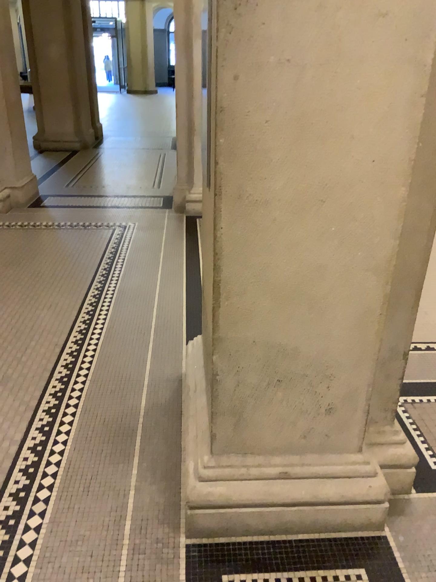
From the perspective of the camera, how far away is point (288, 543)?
1701mm

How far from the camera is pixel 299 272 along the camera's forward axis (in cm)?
142

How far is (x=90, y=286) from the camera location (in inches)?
141

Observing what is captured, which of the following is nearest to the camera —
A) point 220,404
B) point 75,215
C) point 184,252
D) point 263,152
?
point 263,152

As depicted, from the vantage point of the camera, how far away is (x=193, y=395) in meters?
2.06

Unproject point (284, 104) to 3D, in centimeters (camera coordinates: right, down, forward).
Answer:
(17, -45, 122)

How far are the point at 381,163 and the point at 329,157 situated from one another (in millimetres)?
146

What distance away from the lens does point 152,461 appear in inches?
80.6

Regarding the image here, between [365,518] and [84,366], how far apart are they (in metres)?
1.61

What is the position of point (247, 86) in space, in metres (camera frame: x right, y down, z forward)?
(0.08, -0.49, 1.20)

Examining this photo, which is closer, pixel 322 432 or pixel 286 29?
pixel 286 29

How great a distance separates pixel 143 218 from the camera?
4828mm

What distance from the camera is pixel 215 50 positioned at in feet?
3.86

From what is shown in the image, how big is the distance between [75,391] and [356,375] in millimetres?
1490

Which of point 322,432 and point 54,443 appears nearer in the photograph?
point 322,432

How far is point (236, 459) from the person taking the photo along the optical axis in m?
1.69

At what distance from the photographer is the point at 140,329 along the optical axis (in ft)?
9.92

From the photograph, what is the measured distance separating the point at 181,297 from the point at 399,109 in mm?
2352

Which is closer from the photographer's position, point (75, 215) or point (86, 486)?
point (86, 486)

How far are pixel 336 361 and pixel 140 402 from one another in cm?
117

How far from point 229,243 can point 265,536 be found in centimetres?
108

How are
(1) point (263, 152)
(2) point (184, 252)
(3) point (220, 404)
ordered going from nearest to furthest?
(1) point (263, 152) < (3) point (220, 404) < (2) point (184, 252)

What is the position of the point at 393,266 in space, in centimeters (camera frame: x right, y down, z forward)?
(57, -6, 156)
